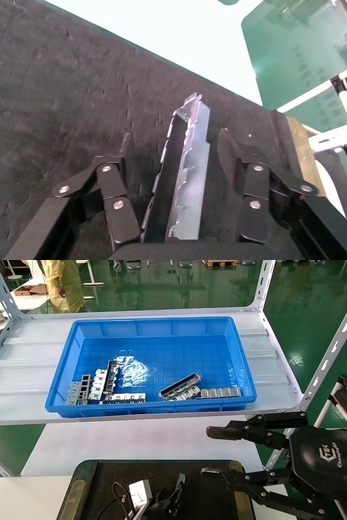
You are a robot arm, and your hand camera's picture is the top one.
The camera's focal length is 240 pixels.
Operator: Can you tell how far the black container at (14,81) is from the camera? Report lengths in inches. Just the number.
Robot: 5.3
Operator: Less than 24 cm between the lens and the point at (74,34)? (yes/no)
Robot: Yes.
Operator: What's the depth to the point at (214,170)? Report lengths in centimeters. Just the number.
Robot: 20.5
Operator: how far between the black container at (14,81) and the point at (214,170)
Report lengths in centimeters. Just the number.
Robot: 16.1
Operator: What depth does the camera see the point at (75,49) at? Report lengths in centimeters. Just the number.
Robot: 17.2
